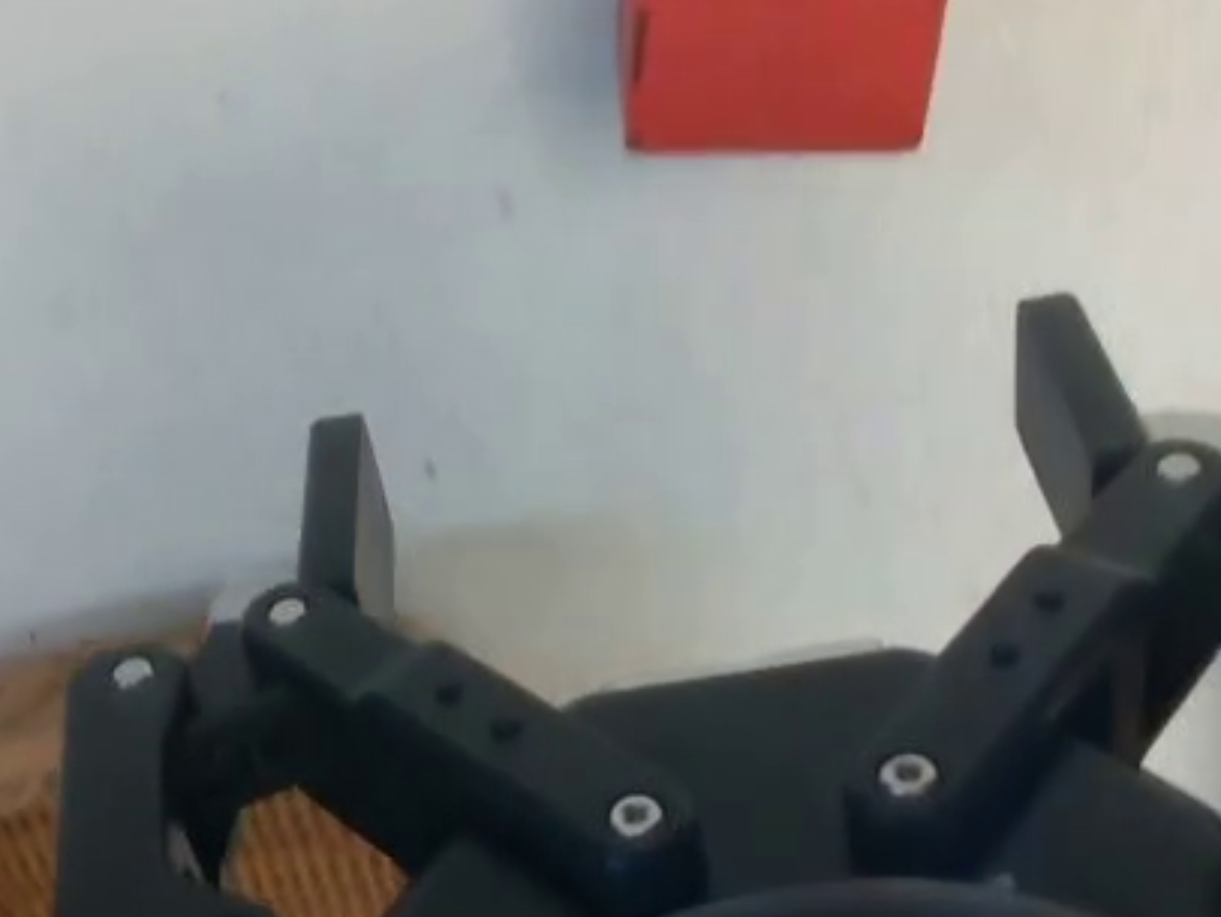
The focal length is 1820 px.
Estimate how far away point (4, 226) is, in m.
0.375
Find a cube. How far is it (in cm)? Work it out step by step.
Pixel: (792, 16)
Opposite edges: (627, 24), (942, 24)
Size in the image = 942 - 627 = 315 px
True size: about 4.9 cm
Depth = focal length * true size / size in the image = 1820 * 4.9 / 315 = 28.3 cm
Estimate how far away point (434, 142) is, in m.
0.359
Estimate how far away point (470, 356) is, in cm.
39.3
